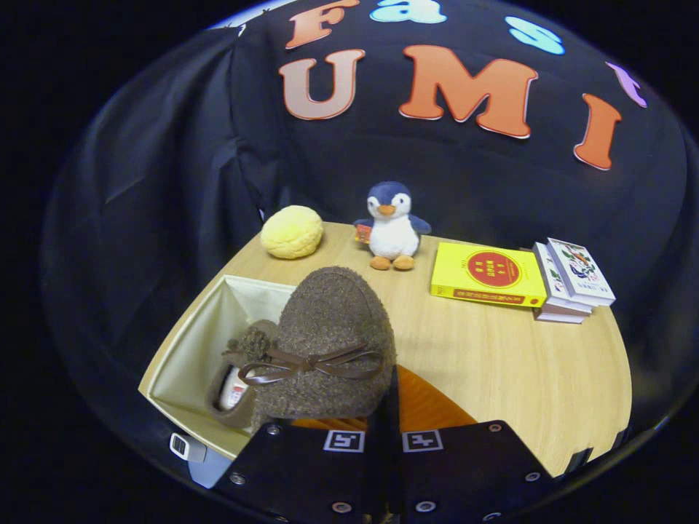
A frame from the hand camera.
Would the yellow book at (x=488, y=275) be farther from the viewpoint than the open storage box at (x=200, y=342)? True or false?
true
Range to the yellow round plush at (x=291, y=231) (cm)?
57.2 cm
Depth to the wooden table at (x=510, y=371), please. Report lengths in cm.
32.3 cm
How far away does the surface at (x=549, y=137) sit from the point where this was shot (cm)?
38.5 cm
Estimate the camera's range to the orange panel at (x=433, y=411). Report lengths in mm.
83 mm
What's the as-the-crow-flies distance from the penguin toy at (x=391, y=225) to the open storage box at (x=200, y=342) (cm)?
47.1 cm
